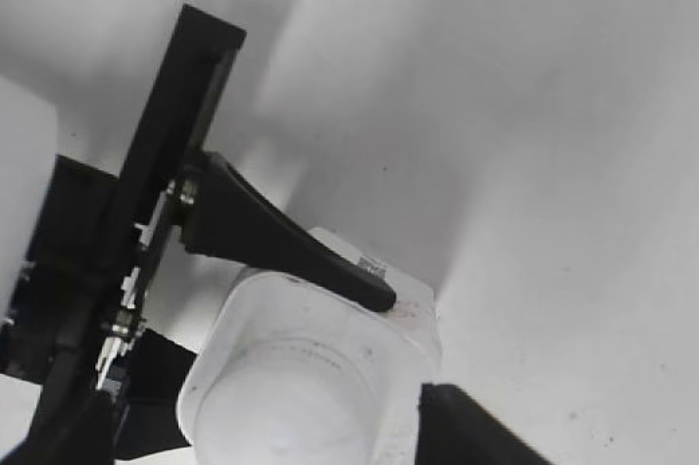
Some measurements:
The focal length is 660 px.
How much does the wrist need to advance for the fingertips to be even with the bottle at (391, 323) in cm? No need to be exact.
Answer: around 4 cm
Before grasping the bottle, what lateral and vertical alignment move is needed in cm? No need to be exact.
Answer: right by 3 cm and up by 0 cm
How far apart are the fingertips and the cap in cm? No need to be exact.
Answer: around 2 cm
